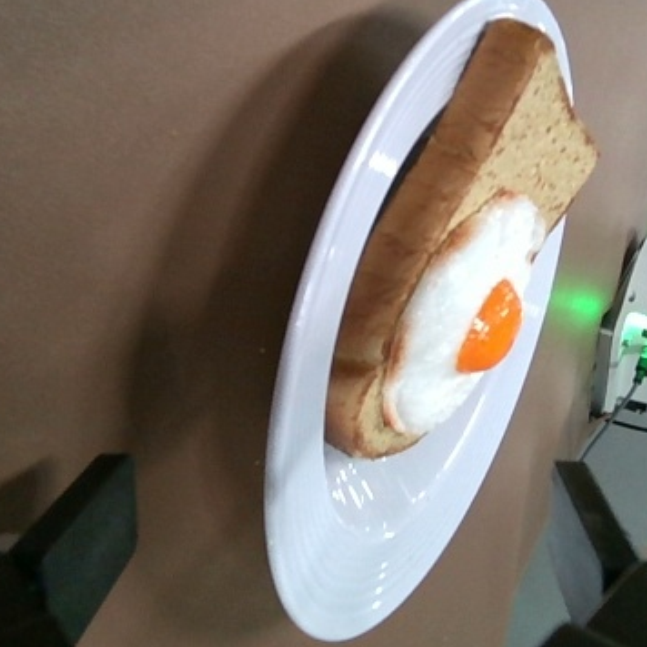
Q1. Is the closest approach of the TCP's axis to the plate at pixel (357, 526) within 2 centimeters? (yes/no)
A1. no

Q2. I'm trying to aim at the egg-topped slice at pixel (458, 326) — tell me the sideways and up/down shift. Give it in centimetres.
A2. right: 3.2 centimeters, up: 2.9 centimeters

Q3. fingertips to the plate at pixel (357, 526), forward component along the approach axis only? Give it in centimetres.
A3. 5.9 centimeters

Q4. With 10 centimeters more along my pointing direction, would I still be short of the egg-topped slice at pixel (458, 326)? (yes/no)
A4. no

